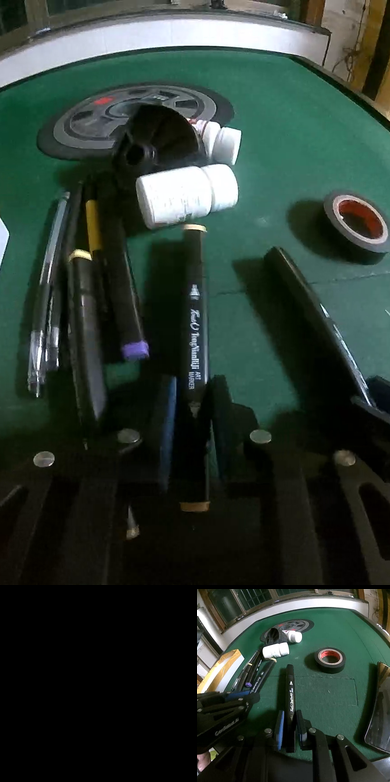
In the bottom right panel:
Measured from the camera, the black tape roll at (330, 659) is 0.169 metres away.
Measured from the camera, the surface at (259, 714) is 0.142 metres away.
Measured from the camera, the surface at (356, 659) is 0.155 metres away.
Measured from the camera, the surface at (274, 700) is 0.151 metres away.
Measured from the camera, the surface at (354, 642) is 0.187 metres away.
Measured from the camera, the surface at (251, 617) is 1.109 metres away.
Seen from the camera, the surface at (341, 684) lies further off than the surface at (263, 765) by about 0.099 metres.
